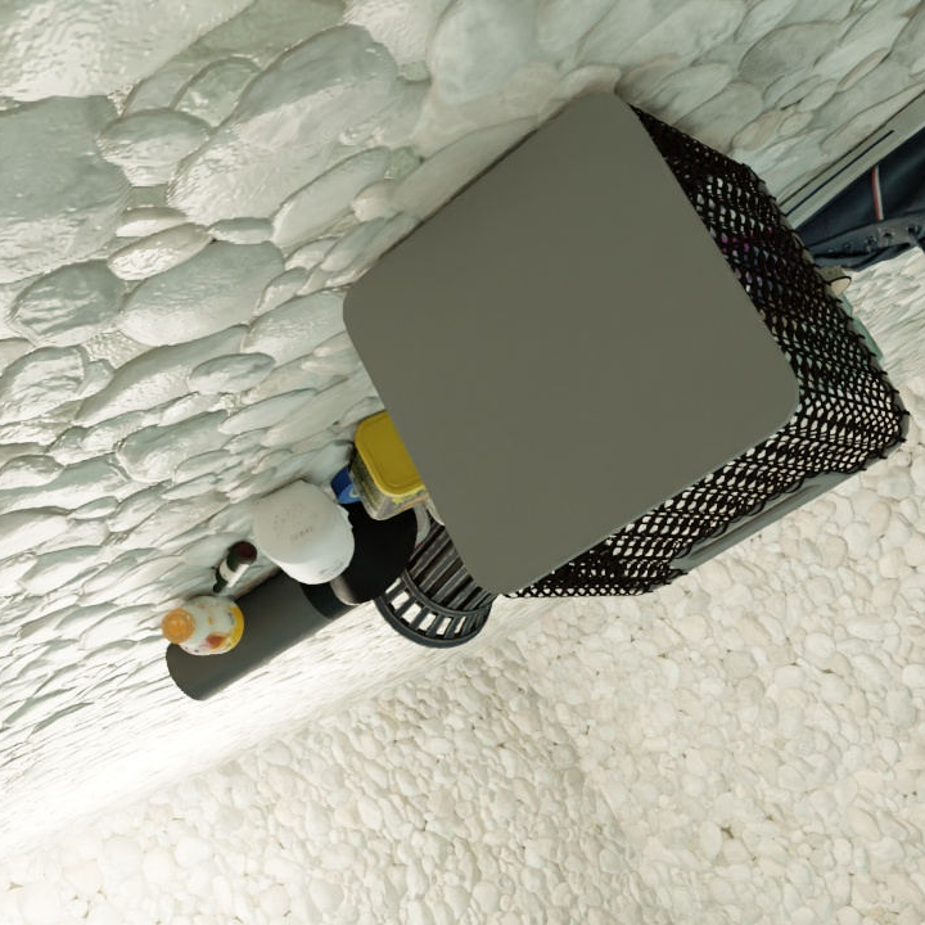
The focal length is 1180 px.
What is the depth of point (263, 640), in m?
1.323
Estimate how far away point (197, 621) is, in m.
1.220
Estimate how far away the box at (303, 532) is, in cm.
111.1
